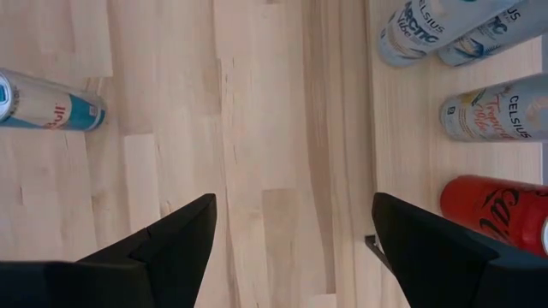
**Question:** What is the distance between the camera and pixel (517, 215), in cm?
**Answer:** approx. 22.6 centimetres

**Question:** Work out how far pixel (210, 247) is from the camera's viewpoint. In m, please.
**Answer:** approx. 0.095 metres

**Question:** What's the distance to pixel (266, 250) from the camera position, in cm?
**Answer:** approx. 37.8 centimetres

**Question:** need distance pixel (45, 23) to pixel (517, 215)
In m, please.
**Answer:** approx. 0.561 metres

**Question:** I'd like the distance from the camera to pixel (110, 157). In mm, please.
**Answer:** approx. 368 millimetres

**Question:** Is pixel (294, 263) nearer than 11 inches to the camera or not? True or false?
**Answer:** false

